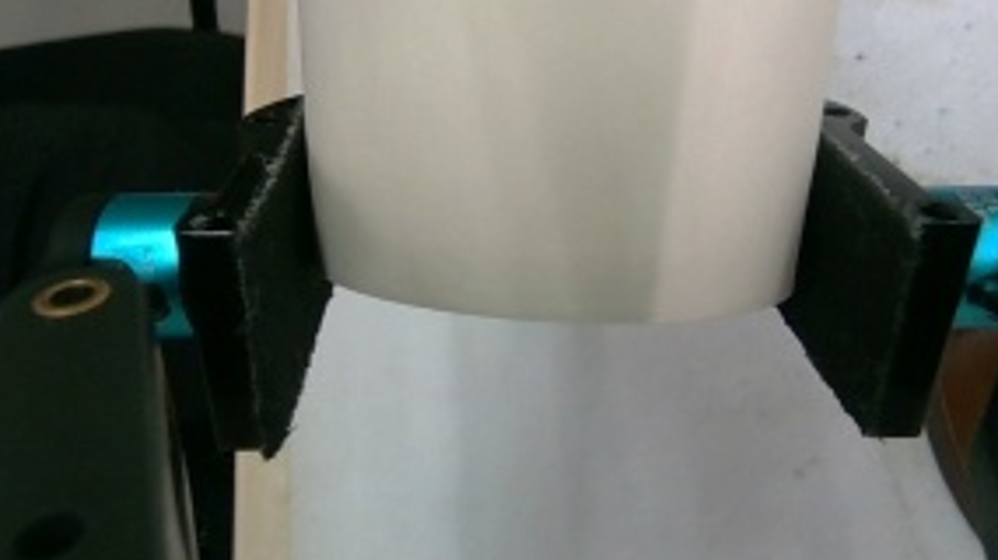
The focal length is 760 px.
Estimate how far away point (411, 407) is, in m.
0.190
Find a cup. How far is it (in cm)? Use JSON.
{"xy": [565, 33], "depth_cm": 5.7}
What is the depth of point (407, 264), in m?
0.064
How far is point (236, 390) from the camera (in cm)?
6.7
